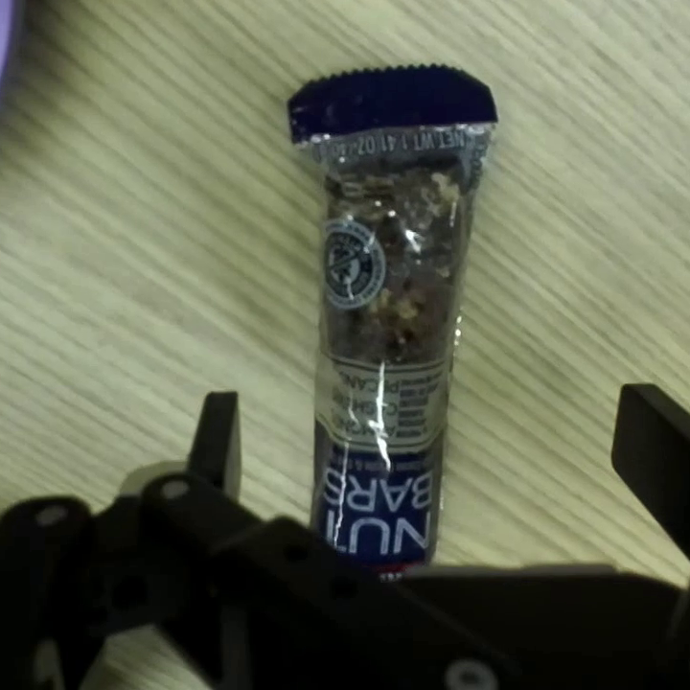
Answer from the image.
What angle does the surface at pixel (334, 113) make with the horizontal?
around 30 deg

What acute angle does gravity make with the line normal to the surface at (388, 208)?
around 8 deg

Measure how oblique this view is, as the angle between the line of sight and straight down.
around 21 deg

